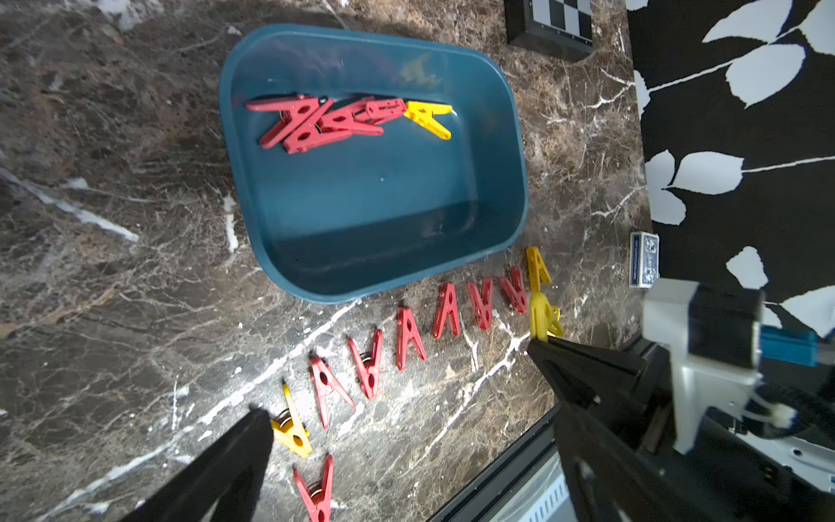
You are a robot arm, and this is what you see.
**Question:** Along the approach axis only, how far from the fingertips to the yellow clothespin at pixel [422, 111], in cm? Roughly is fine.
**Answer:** 26 cm

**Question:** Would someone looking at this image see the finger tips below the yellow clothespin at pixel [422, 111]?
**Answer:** yes

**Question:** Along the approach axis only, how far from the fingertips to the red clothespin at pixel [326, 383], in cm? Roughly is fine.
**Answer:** 11 cm

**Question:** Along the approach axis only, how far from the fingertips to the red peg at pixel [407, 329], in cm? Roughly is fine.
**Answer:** 16 cm

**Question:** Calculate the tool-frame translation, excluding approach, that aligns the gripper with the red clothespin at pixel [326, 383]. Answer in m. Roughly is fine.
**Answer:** 0.07 m to the left, 0.11 m down

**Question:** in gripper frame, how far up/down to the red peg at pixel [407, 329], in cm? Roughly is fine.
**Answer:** 10 cm down

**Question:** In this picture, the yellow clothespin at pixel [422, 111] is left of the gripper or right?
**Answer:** right

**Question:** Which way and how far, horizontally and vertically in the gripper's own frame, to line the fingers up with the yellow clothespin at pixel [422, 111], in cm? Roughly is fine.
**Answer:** 1 cm to the right, 7 cm up

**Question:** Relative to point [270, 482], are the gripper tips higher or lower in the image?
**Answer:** higher

